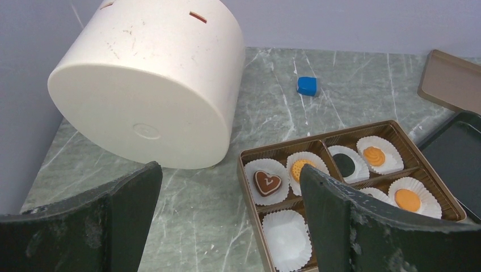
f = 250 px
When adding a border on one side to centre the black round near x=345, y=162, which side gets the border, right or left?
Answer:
Right
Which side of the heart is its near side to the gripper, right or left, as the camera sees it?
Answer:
Left
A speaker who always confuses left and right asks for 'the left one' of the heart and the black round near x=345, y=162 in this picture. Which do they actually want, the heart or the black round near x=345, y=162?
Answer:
The black round
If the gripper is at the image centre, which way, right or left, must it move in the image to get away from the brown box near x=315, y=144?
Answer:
Left
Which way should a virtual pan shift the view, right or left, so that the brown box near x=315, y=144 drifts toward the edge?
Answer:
Left
